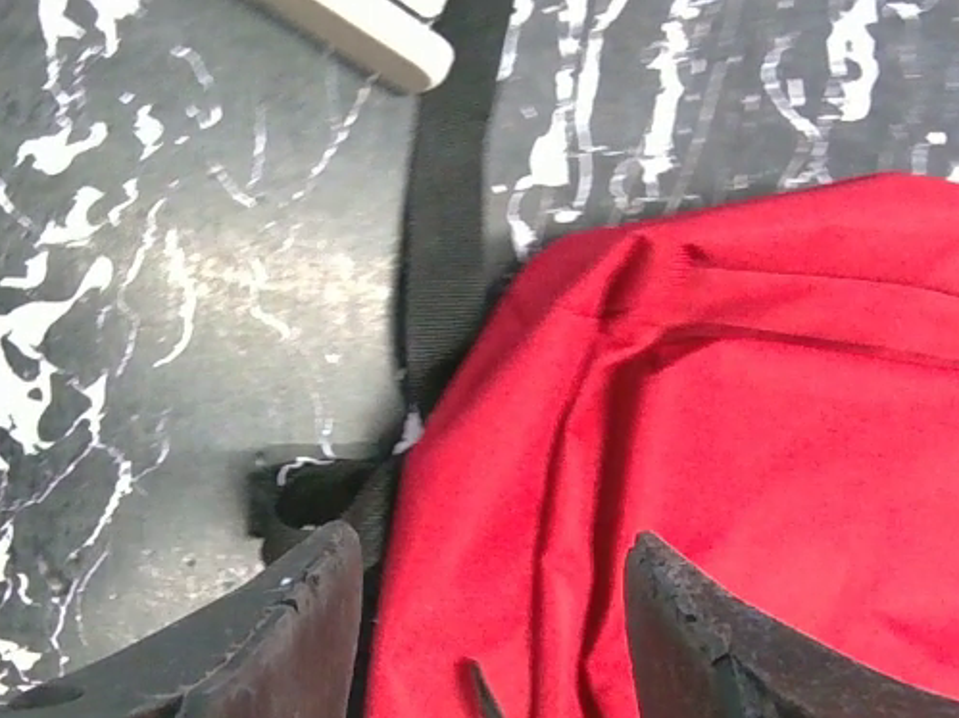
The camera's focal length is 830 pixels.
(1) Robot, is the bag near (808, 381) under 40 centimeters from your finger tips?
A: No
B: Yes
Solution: B
